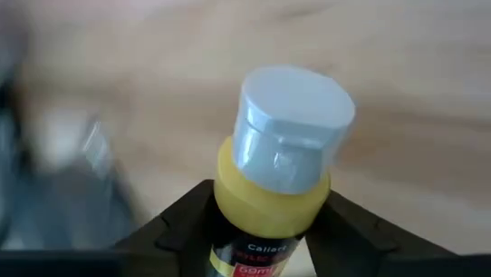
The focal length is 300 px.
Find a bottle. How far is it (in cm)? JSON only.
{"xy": [296, 106], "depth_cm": 6.9}
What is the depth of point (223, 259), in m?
0.092
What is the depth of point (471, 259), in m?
0.039
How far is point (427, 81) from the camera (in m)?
0.110
